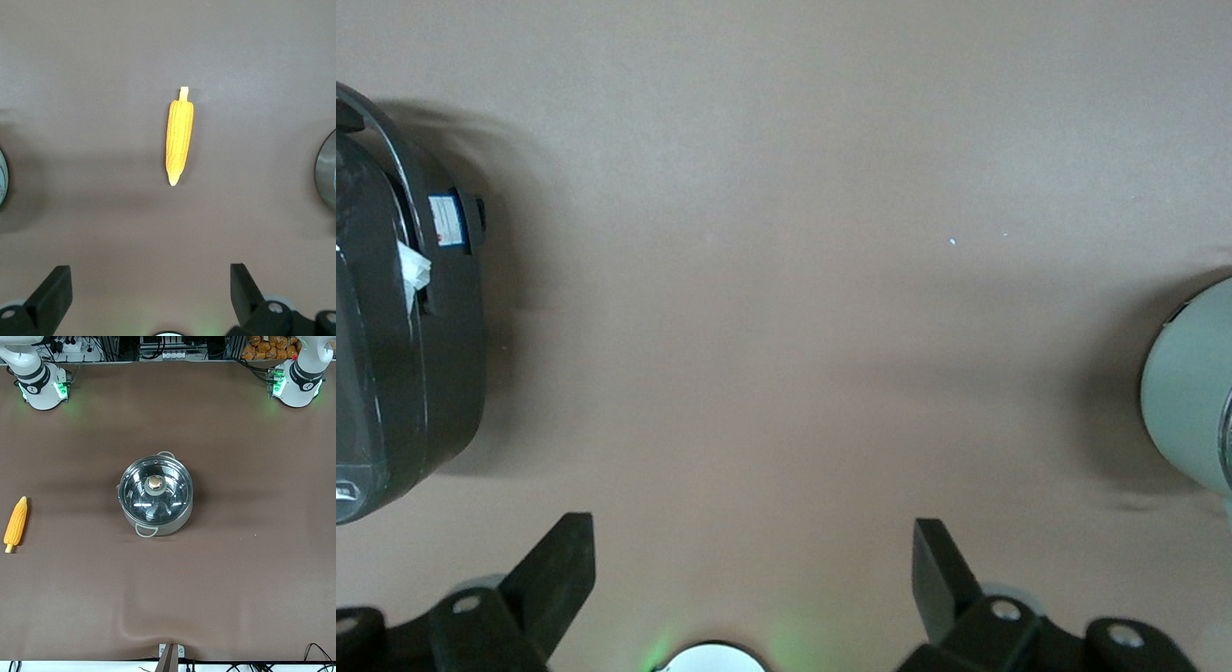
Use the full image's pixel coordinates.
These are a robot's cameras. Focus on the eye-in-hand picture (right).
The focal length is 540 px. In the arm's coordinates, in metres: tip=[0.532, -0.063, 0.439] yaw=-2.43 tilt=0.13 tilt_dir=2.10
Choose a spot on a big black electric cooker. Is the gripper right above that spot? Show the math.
Big black electric cooker: pixel (397, 322)
Going straight down, the gripper lands at: (787, 313)
Gap right in the image ≈ -0.312 m
Gap up in the image ≈ 0.025 m
Image right, in the arm's axes = (cos(yaw), sin(yaw)) = (cos(-2.43), sin(-2.43)) = (-0.757, -0.653)
Image up, in the arm's axes = (-sin(yaw), cos(yaw)) = (0.653, -0.757)
Move = gap right × image right + gap up × image up = -0.312 × (-0.757, -0.653) + 0.025 × (0.653, -0.757) = (0.253, 0.185) m
Goal = tip + move = (0.532, -0.063) + (0.253, 0.185) = (0.785, 0.122) m
Distance to move = √(0.253² + 0.185²) = 0.313 m
Lined up (within 0.02 m)? 0.313 ≥ 0.02, so no
